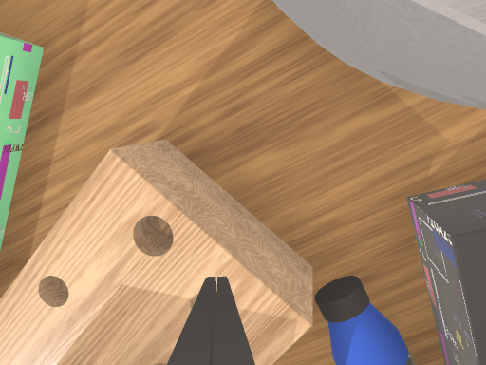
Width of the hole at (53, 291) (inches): 0.7
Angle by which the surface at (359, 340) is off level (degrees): 19
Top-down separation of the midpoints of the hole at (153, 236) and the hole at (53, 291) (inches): 2.6
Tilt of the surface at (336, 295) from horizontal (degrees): 90
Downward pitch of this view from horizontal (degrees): 76
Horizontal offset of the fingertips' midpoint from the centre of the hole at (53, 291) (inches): 4.3
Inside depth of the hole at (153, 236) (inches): 1.3
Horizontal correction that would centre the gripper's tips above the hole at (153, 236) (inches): 1.8
